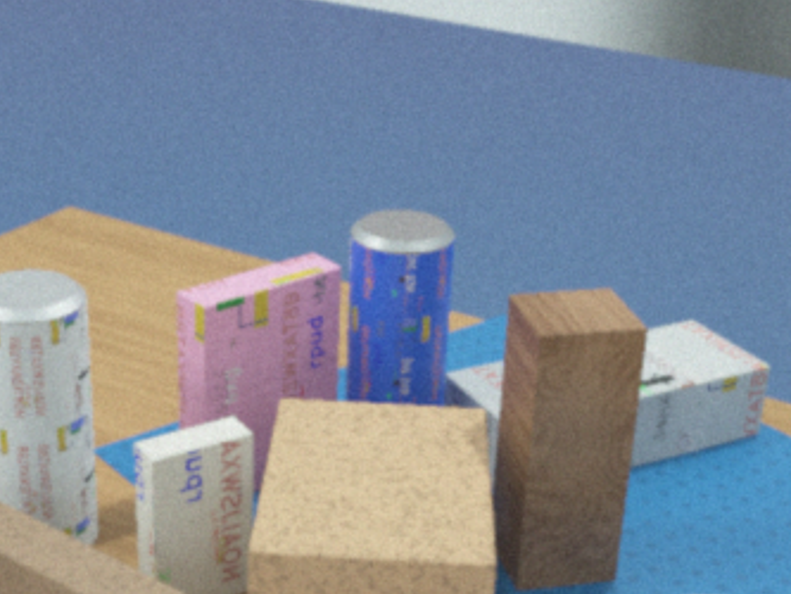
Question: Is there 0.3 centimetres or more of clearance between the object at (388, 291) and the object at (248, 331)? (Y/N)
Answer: Y

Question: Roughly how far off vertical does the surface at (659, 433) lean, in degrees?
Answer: 0 deg

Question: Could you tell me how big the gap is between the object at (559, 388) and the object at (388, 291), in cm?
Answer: 6.8 centimetres

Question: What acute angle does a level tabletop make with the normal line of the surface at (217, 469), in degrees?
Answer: 0 deg

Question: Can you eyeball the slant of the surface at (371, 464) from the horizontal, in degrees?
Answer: 0 deg

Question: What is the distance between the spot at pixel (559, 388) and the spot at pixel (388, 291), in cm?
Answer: 12.3 centimetres

